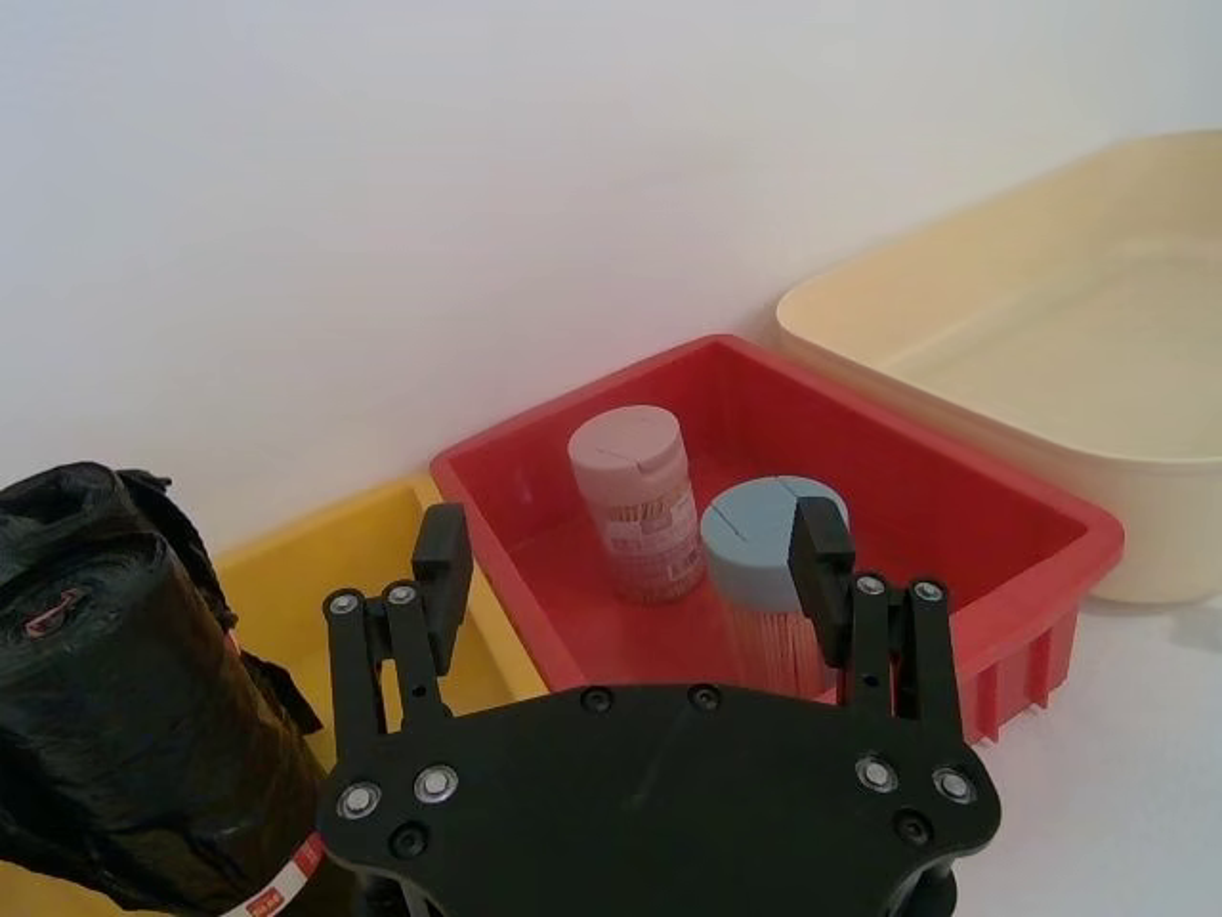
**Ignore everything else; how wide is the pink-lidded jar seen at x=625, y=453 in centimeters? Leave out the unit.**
4.8

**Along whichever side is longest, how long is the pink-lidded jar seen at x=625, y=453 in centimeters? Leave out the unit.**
9.6

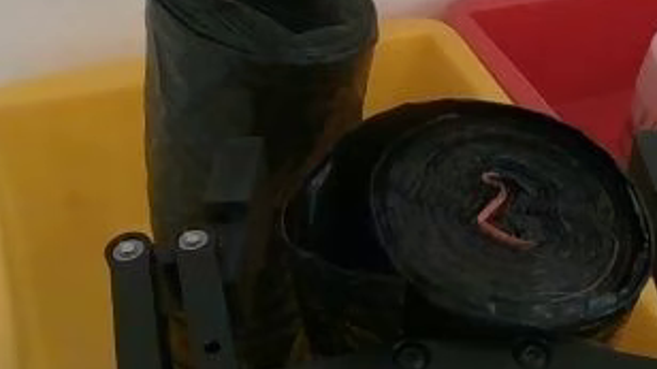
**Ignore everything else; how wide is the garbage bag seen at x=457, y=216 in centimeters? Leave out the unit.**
6.4

